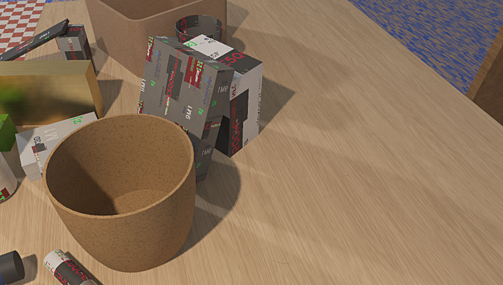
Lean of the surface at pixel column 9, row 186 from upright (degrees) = 0
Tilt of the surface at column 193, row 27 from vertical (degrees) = 5
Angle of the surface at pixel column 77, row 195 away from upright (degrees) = 7
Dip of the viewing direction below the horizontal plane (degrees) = 43
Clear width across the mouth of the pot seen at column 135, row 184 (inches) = 5.2
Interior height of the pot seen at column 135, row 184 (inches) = 4.4
